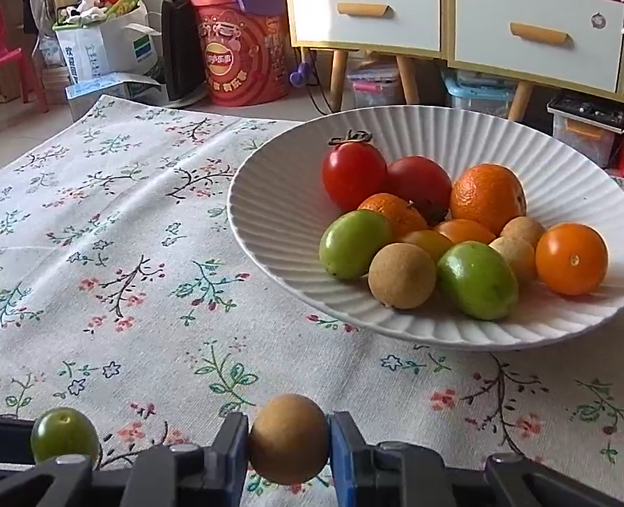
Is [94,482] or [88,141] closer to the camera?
[94,482]

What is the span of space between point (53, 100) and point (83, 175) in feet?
5.343

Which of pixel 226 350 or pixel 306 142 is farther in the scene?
pixel 306 142

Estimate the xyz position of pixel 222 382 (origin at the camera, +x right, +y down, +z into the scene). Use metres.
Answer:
(-0.038, 0.054, 0.212)

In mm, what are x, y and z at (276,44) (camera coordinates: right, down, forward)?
(-94, -582, 1359)

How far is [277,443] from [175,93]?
1449 mm

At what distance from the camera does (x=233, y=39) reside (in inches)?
51.71

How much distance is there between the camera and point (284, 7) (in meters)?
1.254

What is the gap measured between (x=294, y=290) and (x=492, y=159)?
17.7cm

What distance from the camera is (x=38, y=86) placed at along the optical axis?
1.680 metres

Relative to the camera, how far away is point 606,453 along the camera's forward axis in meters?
0.164

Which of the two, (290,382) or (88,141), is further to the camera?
(88,141)

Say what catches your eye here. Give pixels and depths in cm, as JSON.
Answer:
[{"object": "bowl", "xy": [278, 248], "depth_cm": 22.8}, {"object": "brown fruit", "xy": [289, 439], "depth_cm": 11.7}]

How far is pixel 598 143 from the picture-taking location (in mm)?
1005

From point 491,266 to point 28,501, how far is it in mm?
170

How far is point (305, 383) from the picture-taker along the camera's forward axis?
20.7 centimetres

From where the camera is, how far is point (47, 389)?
21.2 cm

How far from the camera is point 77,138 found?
46.2cm
